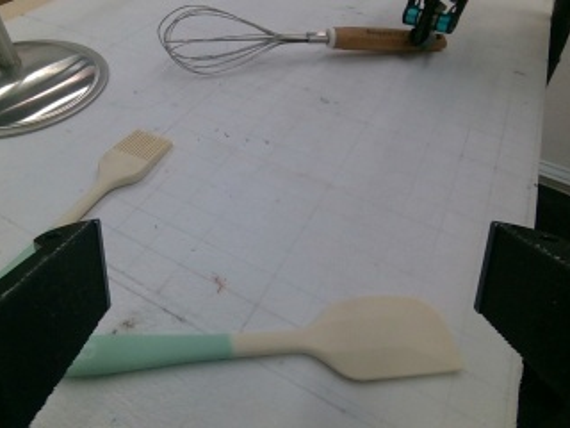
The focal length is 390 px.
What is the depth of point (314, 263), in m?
0.21
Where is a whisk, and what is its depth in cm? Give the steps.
Pixel: (196, 52)
Opposite edges: (161, 40), (444, 40)
Apparent span = 444 − 161 = 283 px
Actual span ≈ 27.5 cm
Distance = focal length × actual span ÷ apparent span = 390 × 27.5 ÷ 283 = 37.9 cm
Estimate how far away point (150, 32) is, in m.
0.39
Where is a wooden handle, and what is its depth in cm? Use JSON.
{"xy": [387, 40], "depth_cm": 35.9}
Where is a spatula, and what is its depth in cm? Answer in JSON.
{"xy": [380, 337], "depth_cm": 18.6}
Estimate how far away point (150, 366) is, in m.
0.17
